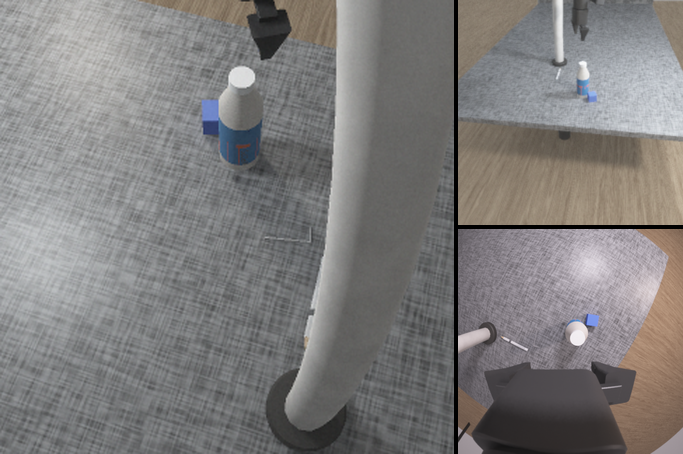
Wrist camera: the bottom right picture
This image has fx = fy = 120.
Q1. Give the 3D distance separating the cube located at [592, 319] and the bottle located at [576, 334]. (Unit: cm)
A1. Approximately 14.1cm.

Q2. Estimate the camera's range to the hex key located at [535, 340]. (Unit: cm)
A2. About 40.1cm from the camera.

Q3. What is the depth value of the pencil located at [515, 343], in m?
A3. 0.399m from the camera.

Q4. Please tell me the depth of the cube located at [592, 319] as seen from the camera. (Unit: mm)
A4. I'd say 350mm.

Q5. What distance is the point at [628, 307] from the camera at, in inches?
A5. Estimated at 14.6in.

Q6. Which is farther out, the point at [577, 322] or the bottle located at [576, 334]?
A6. It's the point at [577, 322].

